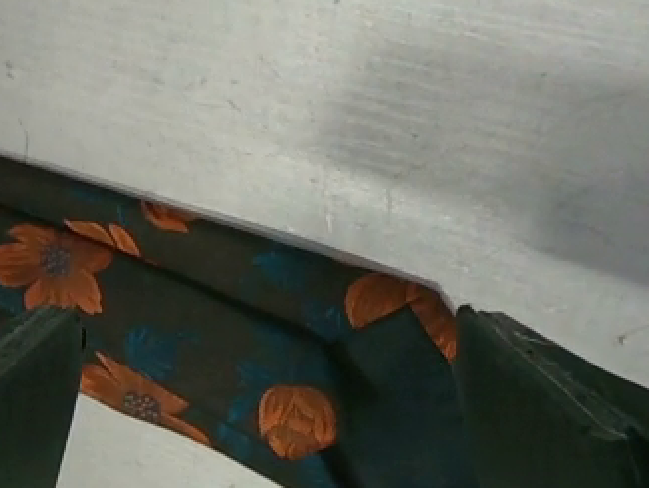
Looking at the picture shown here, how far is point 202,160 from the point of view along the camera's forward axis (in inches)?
7.94

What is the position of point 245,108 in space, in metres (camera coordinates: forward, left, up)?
(0.190, 0.019, 0.033)

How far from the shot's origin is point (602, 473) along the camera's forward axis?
0.088 meters

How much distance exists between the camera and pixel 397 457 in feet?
0.665

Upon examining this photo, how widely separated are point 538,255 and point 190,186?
90 millimetres

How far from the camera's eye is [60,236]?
0.226m

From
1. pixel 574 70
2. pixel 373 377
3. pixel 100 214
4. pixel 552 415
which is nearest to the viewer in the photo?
pixel 552 415

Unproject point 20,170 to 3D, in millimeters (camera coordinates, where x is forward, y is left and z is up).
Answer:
(228, 91, 22)

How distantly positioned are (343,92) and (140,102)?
5.9cm

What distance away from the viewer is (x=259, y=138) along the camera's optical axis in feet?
0.628

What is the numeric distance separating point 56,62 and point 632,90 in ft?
0.478

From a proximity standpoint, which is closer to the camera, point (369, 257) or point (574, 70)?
point (574, 70)

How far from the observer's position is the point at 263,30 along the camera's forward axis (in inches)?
7.05

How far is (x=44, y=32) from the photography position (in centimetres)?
20.6

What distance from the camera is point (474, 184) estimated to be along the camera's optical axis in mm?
174

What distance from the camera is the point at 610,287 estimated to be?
17.1cm

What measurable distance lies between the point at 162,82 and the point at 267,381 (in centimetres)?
8.2

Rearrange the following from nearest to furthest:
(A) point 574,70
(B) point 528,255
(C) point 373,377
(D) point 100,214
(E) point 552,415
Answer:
(E) point 552,415, (A) point 574,70, (B) point 528,255, (C) point 373,377, (D) point 100,214

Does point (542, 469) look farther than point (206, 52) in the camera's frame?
No

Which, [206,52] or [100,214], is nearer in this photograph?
[206,52]

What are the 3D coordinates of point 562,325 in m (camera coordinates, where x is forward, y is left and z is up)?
(0.179, -0.052, -0.018)

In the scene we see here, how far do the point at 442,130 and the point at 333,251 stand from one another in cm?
4.4

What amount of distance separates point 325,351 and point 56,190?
92 millimetres
